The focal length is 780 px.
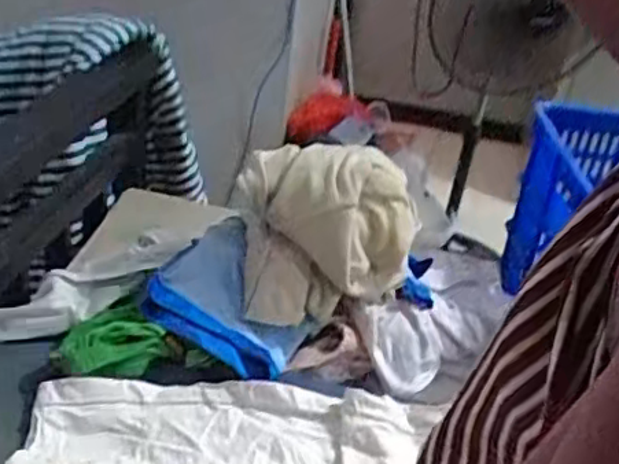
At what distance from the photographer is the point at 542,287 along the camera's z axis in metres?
0.306

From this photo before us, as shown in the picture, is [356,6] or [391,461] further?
[356,6]

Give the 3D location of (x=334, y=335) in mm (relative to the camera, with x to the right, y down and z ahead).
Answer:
(26, 109, 825)

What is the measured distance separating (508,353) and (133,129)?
95.2 cm

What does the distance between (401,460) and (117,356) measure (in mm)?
279

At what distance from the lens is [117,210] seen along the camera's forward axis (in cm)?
115.3

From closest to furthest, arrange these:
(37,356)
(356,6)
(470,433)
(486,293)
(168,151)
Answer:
1. (470,433)
2. (37,356)
3. (486,293)
4. (168,151)
5. (356,6)

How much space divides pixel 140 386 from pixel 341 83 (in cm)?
181.5

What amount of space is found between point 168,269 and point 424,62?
197.8cm

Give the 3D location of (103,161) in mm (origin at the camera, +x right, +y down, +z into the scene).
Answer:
(-299, -103, 1140)

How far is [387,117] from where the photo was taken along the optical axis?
2538 millimetres

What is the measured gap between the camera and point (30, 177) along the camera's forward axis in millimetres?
1062

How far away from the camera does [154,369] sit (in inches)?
29.14

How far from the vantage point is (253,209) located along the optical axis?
799mm

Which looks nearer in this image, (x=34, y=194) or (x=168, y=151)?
(x=34, y=194)

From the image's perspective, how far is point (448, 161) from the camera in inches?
92.35

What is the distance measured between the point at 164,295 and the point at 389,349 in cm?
24.3

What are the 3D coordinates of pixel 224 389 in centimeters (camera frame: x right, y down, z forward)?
(-7.8, 14.4, 71.9)

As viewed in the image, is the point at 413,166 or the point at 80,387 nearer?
the point at 80,387

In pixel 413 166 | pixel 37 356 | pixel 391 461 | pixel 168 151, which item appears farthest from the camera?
pixel 413 166

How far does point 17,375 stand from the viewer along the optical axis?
2.367 feet

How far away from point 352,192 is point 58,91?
21.48 inches

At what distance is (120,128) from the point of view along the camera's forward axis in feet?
3.758
